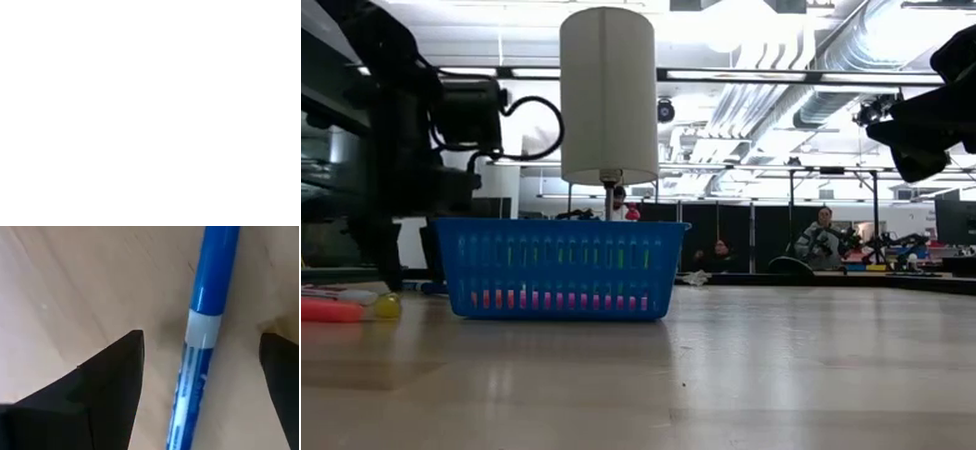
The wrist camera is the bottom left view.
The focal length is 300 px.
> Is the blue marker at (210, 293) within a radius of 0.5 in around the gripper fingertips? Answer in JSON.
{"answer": false}
